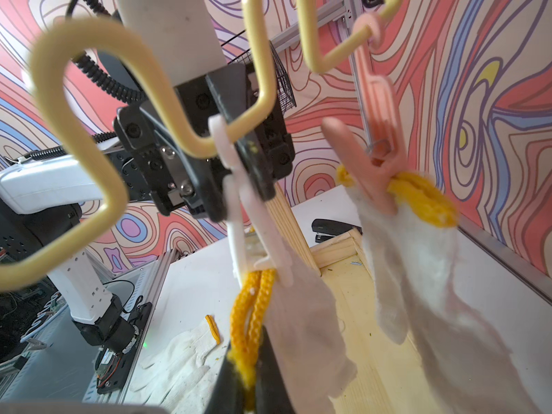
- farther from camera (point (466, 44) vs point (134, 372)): point (134, 372)
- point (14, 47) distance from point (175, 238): 59.7 centimetres
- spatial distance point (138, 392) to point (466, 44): 78.0 centimetres
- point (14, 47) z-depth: 47.1 centimetres
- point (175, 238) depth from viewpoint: 78.3 centimetres
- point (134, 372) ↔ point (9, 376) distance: 54.7 centimetres
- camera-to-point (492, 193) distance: 40.2 centimetres
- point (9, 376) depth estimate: 63.0 centimetres
